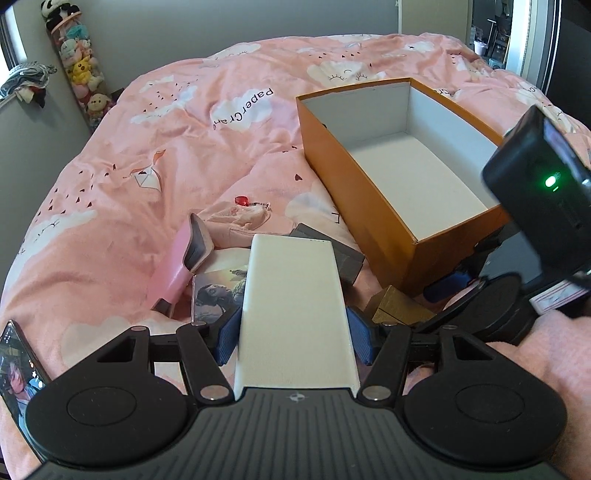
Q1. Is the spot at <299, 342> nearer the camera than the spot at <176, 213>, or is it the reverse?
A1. The spot at <299, 342> is nearer the lens.

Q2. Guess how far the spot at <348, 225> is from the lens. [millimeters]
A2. Maybe 349 mm.

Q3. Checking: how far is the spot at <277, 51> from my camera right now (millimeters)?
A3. It's about 666 mm away.

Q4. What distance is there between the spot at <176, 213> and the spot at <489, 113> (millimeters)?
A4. Close to 537 mm.

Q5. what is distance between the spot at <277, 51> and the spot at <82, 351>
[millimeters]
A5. It comes to 844 mm.

